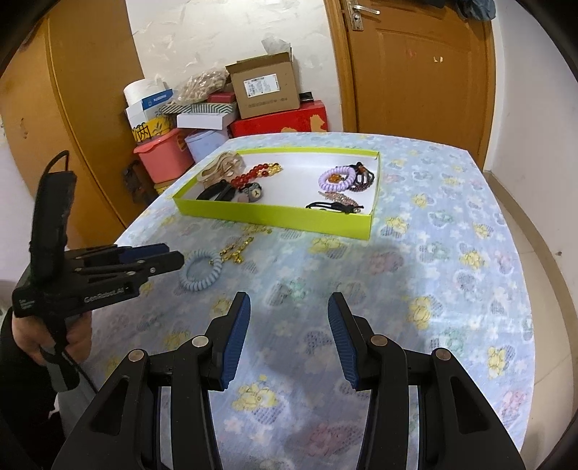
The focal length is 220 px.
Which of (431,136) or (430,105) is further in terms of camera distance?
(431,136)

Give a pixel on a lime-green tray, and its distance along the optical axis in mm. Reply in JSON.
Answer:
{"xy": [275, 217], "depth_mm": 243}

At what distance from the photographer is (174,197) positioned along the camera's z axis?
30.2cm

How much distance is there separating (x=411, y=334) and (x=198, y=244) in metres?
0.247

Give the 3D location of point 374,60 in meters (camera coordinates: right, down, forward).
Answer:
(0.370, -0.776, 0.655)

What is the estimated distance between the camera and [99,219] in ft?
2.171

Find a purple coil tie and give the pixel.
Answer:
(338, 180)

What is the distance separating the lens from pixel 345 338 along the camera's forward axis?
82 mm

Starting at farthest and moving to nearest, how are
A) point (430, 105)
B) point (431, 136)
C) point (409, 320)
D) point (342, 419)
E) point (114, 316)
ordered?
point (431, 136) > point (430, 105) > point (114, 316) > point (409, 320) > point (342, 419)

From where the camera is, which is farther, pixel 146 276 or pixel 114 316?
pixel 114 316

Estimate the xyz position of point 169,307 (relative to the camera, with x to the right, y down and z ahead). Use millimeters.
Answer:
(-123, 67, 200)

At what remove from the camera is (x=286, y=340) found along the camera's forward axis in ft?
0.530

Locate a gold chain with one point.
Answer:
(238, 250)

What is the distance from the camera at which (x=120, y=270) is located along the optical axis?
140 mm

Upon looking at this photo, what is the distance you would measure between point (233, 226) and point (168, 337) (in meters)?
0.153

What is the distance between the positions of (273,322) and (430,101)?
1160 mm

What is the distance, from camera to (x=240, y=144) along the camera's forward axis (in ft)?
1.637

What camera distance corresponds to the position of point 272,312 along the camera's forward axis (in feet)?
0.595

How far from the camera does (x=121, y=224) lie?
0.754 metres

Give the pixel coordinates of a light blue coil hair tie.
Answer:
[201, 272]

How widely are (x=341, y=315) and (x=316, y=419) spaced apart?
0.291 feet
